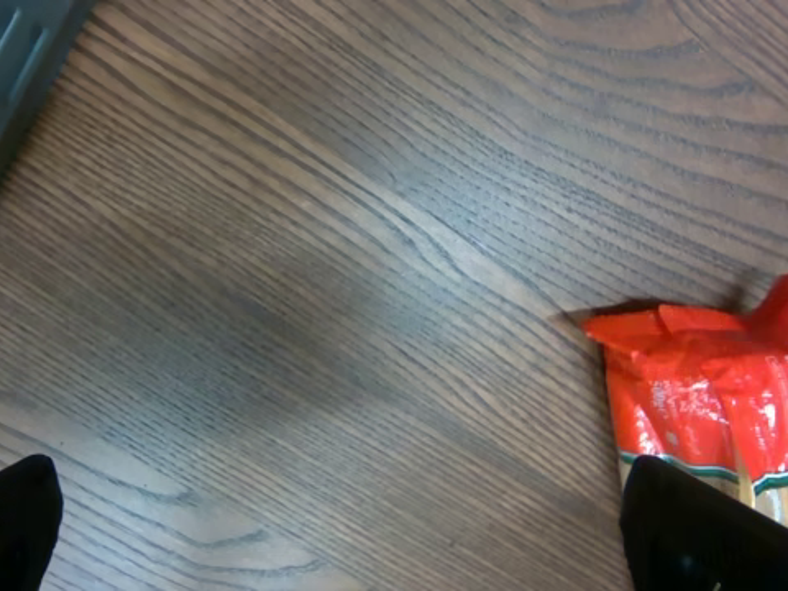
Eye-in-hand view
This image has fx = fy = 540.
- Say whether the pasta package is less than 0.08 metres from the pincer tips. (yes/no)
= no
